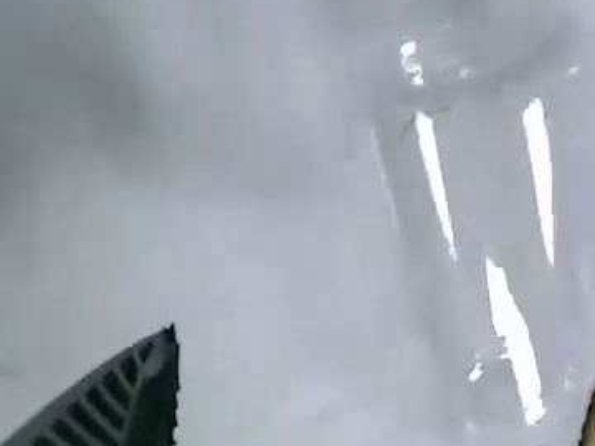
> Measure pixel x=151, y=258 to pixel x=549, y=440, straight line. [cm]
About 10.0 cm, straight-line.
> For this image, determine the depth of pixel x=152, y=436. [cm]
Looks like 10.9 cm.
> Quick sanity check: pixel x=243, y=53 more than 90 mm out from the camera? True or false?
True.
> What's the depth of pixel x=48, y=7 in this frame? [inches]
I'd estimate 4.8 in.
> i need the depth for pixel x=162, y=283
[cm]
It's about 14.8 cm away.
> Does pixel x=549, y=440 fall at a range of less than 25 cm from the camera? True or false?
True.
